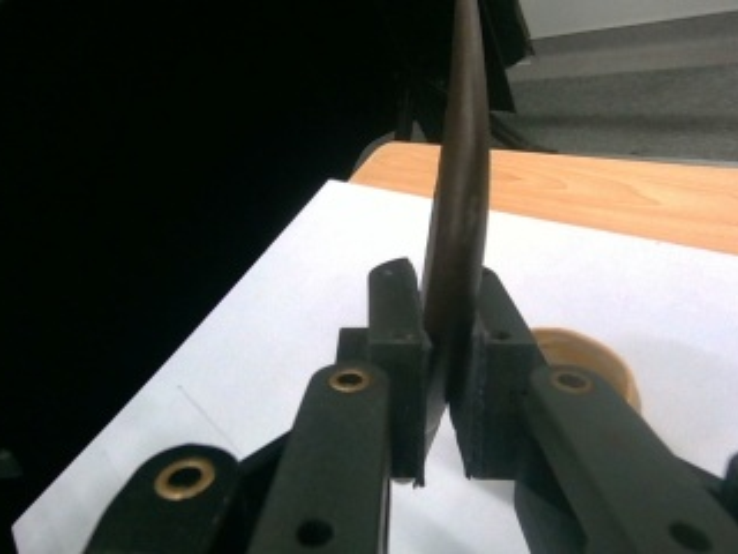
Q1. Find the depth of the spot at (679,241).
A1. ~0.365 m

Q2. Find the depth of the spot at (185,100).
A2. ~1.067 m

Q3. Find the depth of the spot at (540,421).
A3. ~0.064 m

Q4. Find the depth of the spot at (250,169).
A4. ~1.215 m

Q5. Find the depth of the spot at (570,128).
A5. ~1.477 m

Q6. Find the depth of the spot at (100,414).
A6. ~1.091 m

